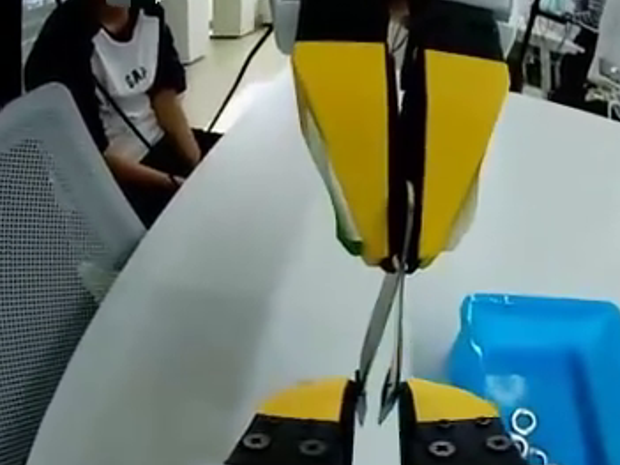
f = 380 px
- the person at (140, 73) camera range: 702 mm
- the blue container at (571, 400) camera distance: 191 mm
